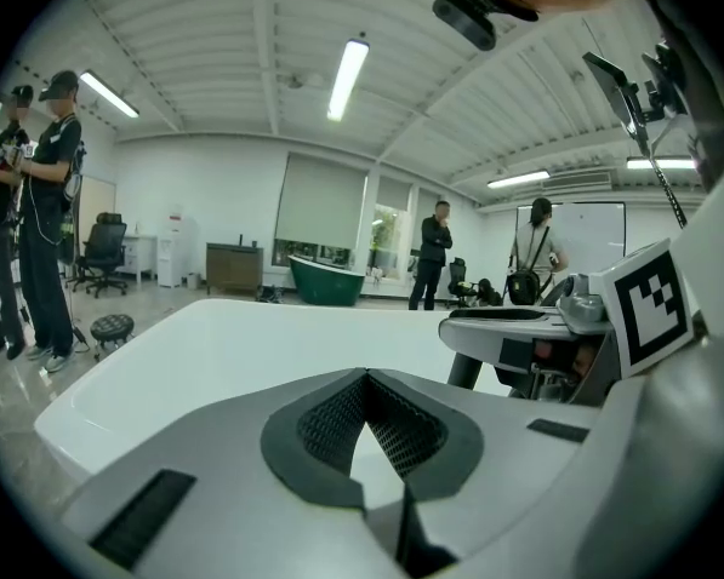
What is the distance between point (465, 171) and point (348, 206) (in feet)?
8.064

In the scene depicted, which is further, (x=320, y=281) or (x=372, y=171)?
(x=372, y=171)

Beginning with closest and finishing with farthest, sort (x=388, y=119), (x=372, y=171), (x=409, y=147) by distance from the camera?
1. (x=388, y=119)
2. (x=409, y=147)
3. (x=372, y=171)

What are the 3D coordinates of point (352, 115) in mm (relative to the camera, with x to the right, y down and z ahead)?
(-145, -2513, 2012)

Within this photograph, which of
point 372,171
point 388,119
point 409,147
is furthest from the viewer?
point 372,171

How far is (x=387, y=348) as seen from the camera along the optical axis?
0.571 meters

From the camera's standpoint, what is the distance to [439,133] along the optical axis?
2.096 meters

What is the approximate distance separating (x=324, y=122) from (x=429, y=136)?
167.3 cm

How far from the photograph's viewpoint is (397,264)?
3909mm

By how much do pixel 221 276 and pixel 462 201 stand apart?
17.068 feet

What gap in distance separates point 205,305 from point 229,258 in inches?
86.13

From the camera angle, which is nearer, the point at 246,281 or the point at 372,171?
the point at 246,281

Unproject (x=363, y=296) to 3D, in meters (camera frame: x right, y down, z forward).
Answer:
(0.024, 0.134, 3.648)

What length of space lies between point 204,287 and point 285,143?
286.3 centimetres

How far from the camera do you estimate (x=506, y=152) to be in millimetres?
1997

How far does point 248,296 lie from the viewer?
251.4cm

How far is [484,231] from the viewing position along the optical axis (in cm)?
420.3

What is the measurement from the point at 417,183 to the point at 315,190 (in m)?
2.174

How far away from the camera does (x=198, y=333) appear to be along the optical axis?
398 millimetres

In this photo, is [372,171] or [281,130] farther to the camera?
[372,171]

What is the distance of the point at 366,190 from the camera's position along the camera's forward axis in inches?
128.70

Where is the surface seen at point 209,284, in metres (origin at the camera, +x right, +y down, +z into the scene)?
(-2.216, -0.056, 2.214)

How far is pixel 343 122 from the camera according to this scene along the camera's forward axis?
2.198m
